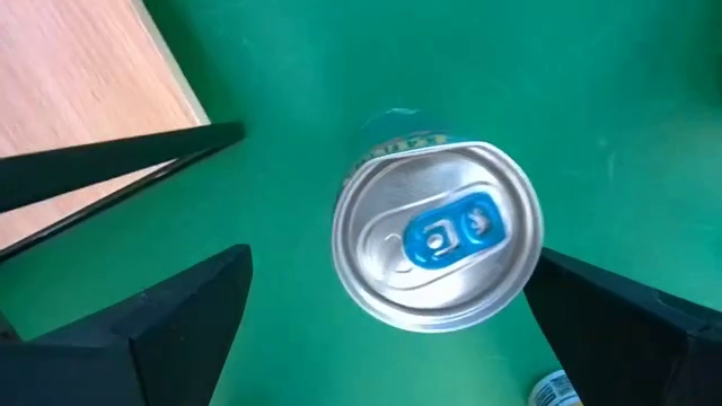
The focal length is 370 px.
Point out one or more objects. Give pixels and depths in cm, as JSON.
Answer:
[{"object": "shelf", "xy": [78, 78], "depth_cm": 17.4}]

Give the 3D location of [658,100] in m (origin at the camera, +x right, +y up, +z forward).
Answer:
(0.176, 0.061, 0.214)

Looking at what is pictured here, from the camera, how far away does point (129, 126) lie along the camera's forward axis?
0.180m

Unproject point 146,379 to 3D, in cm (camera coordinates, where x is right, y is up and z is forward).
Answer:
(-3.6, -3.0, 6.2)

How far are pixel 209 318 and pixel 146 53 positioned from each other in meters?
0.146

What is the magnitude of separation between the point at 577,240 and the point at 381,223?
195 millimetres

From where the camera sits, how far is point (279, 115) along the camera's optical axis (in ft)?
0.729

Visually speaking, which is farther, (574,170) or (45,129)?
(574,170)

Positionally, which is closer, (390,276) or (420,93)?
(390,276)

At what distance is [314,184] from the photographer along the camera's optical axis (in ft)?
0.763

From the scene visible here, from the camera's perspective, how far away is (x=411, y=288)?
0.098 m

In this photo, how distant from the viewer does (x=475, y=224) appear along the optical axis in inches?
3.71

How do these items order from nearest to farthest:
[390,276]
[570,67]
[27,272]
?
[390,276], [570,67], [27,272]

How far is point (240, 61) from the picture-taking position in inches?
8.44

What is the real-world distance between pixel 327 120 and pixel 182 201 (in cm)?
10.9

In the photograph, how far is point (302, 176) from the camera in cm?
23.2

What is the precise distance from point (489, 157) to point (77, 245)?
27.7cm

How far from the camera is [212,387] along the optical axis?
0.085 meters
